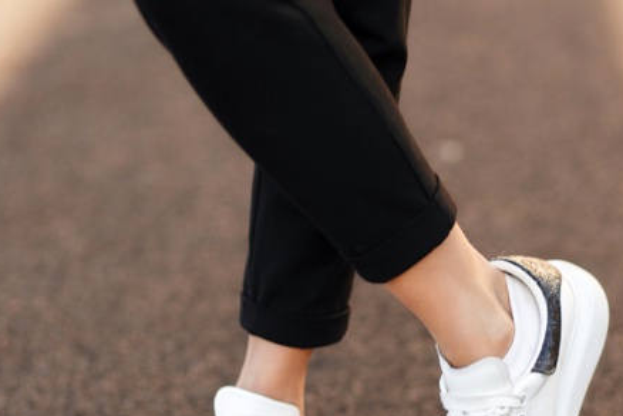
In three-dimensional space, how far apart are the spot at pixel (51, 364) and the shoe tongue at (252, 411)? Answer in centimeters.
Just about 43.5cm.
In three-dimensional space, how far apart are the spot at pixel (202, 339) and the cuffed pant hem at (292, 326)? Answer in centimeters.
Just about 44.3cm.
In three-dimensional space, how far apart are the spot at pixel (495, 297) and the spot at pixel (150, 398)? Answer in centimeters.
Just about 48.3cm.
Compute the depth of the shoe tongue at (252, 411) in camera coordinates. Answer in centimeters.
It's 141.9cm away.
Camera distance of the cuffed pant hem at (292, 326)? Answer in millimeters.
Around 1403mm.
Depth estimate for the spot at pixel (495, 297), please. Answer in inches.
I'd say 53.4in.
